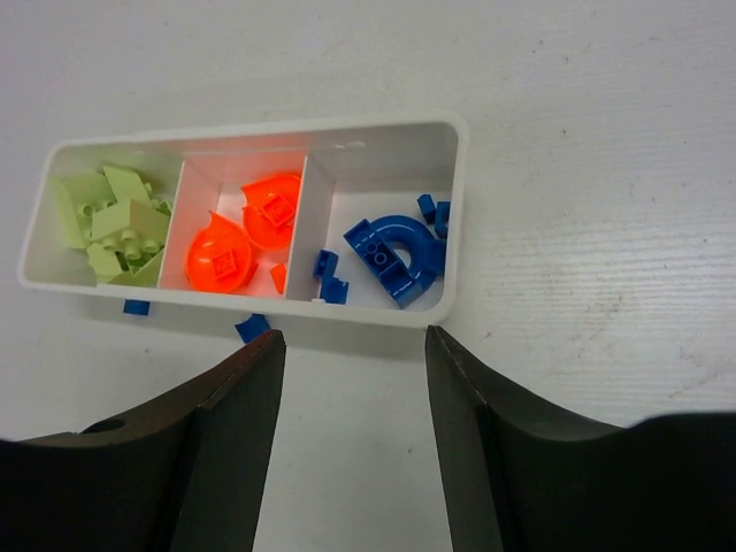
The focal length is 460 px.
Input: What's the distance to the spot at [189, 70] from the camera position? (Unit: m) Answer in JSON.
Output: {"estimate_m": 0.354}
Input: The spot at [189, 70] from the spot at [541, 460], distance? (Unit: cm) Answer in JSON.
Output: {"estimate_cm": 39.1}
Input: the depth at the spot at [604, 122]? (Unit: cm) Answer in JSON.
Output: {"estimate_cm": 23.8}
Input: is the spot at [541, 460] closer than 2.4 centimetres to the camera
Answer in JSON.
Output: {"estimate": false}
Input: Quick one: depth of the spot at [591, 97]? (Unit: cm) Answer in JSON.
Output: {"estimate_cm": 24.3}
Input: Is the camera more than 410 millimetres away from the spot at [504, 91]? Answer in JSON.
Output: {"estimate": false}
